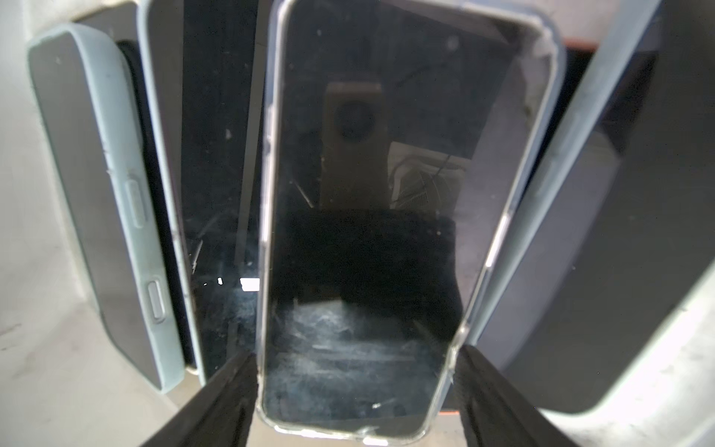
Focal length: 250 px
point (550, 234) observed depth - 4.0in.
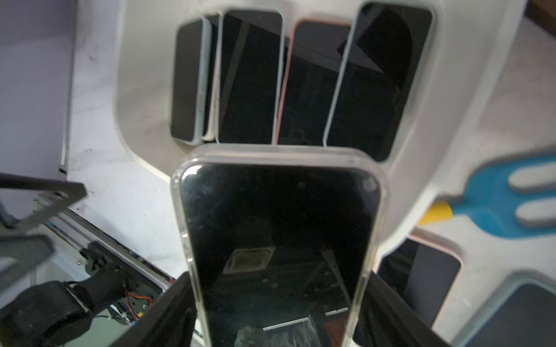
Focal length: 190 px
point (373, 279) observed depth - 3.0in.
